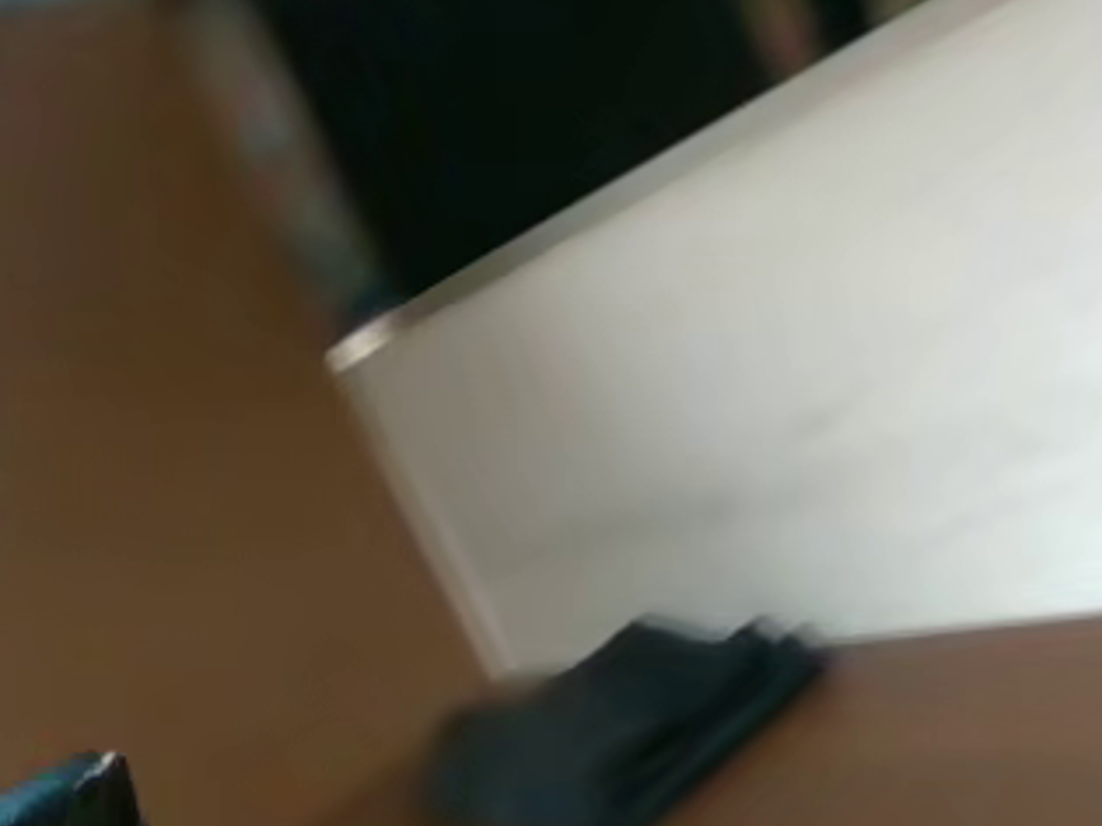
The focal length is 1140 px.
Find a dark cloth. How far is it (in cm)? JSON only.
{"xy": [564, 768], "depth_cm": 75.8}
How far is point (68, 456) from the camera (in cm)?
93.3
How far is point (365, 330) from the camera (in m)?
1.12
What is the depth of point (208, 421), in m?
1.02
